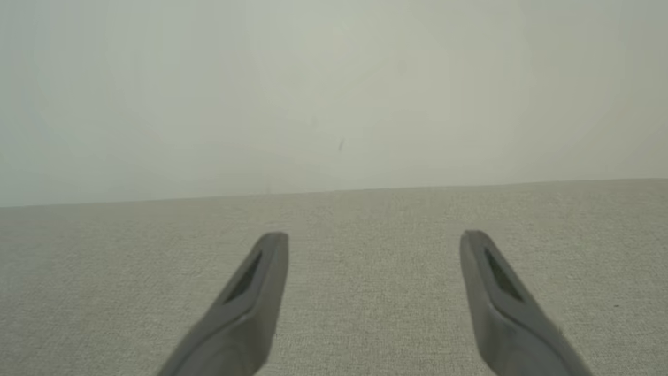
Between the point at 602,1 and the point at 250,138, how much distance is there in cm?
48.1

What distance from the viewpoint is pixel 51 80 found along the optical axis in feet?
2.09

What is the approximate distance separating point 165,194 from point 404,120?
376 mm

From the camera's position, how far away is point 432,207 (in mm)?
410

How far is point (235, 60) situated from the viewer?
0.58 meters

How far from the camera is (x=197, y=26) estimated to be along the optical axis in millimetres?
572

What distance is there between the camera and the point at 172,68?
602 mm

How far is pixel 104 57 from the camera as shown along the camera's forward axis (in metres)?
0.61

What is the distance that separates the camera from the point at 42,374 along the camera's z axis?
10.85 inches

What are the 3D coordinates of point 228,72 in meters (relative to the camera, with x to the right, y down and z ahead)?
(-0.136, -0.151, 0.592)

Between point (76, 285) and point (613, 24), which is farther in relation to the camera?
point (613, 24)

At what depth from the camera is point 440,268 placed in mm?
315

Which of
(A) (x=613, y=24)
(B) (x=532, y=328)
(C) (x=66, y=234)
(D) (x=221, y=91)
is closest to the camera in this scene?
(B) (x=532, y=328)

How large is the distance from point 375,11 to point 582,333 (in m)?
0.43

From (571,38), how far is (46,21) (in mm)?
671

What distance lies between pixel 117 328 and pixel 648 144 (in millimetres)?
631

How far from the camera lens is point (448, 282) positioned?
29.9 cm

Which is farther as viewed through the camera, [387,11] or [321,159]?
[321,159]

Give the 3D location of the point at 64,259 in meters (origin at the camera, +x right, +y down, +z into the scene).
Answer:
(-0.228, 0.061, 0.393)

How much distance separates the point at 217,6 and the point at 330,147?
224 millimetres

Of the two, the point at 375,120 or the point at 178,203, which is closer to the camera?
the point at 178,203

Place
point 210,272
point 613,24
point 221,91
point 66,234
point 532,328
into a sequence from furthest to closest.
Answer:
point 221,91
point 613,24
point 66,234
point 210,272
point 532,328

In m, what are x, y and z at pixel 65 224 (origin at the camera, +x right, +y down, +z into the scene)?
(-0.270, 0.037, 0.468)
